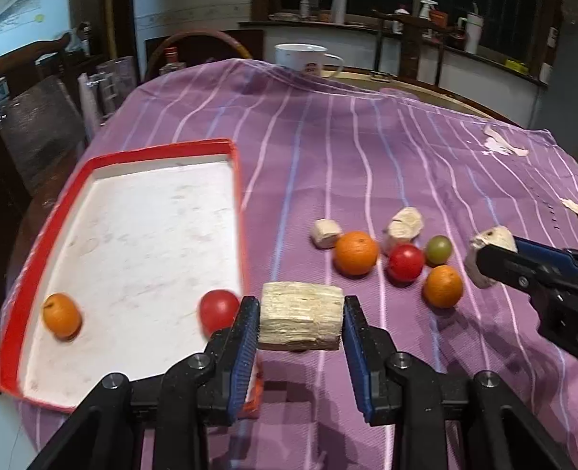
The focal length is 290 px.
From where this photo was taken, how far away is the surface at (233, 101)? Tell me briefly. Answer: About 46.2 cm from the camera.
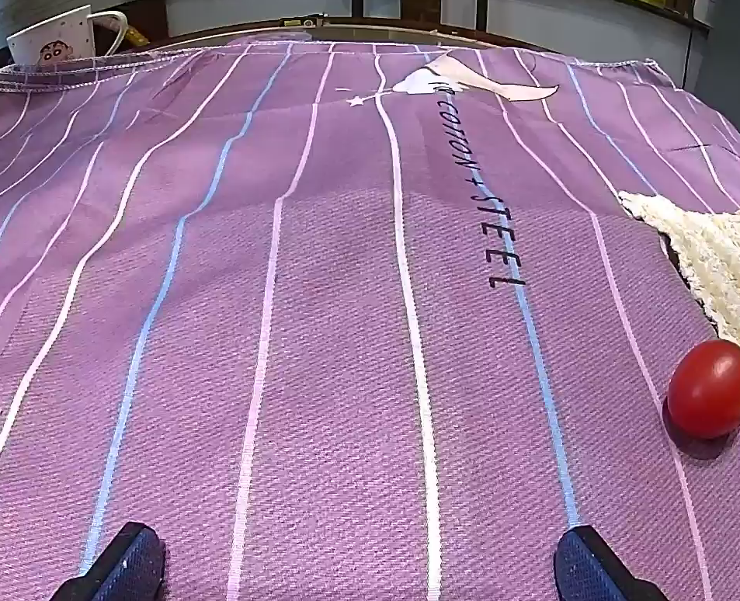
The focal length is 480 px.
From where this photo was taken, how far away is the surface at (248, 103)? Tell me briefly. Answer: About 32.4 cm from the camera.
